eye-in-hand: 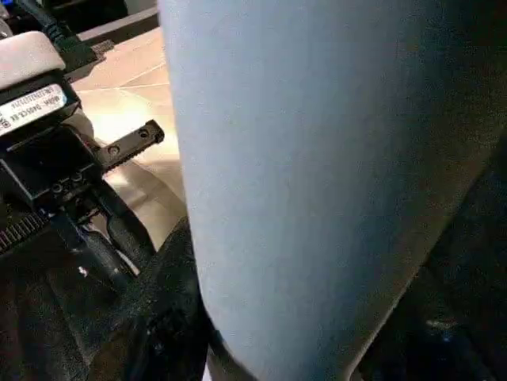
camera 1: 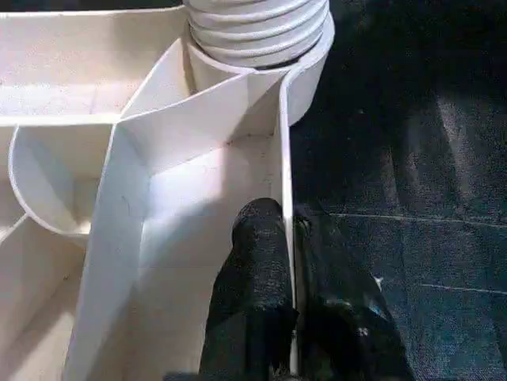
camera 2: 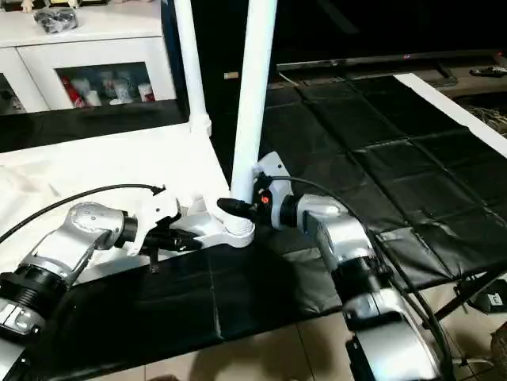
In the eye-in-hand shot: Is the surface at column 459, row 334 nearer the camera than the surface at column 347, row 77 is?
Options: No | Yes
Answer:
No
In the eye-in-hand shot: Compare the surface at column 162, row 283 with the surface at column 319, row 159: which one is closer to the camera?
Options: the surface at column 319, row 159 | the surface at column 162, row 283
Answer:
the surface at column 319, row 159
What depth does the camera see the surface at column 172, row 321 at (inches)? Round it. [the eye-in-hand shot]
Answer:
3 inches
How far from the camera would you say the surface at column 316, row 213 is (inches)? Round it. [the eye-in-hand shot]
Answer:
2 inches
